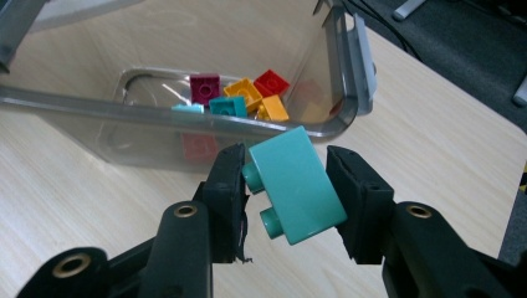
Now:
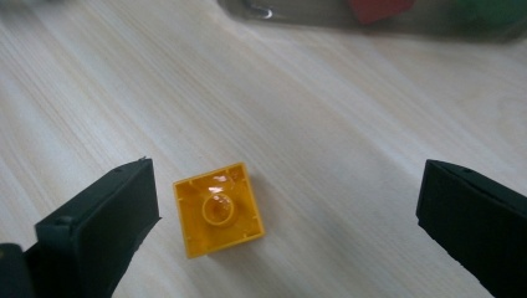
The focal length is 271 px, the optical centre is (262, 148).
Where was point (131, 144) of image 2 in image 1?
[16, 255]
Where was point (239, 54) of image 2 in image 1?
[103, 185]
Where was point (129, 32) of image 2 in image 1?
[24, 168]
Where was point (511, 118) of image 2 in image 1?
[259, 224]
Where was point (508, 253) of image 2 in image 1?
on the gripper
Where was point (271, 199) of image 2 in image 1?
hidden
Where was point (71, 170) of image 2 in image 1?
out of view
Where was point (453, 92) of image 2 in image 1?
hidden
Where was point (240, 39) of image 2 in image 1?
[106, 174]
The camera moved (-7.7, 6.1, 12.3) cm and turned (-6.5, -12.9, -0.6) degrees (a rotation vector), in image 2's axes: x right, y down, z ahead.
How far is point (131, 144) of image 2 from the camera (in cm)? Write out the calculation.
In image 1: (16, 255)
Lens distortion: small
Corrected for the turn = (16, 255) rotated by (6.5, 12.9, 0.6) degrees = (115, 206)
Disparity in y = 206 - 144 = 62 px
Pixels from centre = 206 - 148 = 58 px
Depth = (focal length · move down - pixels from centre · move ahead) / disparity = (271 · 6.1 - 58 · 12.3) / 62 = (1653.1 - 713.4) / 62 = 939.7 / 62 = 15.2 cm
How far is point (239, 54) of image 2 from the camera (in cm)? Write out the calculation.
In image 1: (103, 185)
Lens distortion: small
Corrected for the turn = (103, 185) rotated by (6.5, 12.9, 0.6) degrees = (177, 151)
Disparity in y = 151 - 54 = 97 px
Pixels from centre = 151 - 148 = 3 px
Depth = (focal length · move down - pixels from centre · move ahead) / disparity = (271 · 6.1 - 3 · 12.3) / 97 = (1653.1 - 36.9) / 97 = 1616.2 / 97 = 16.7 cm
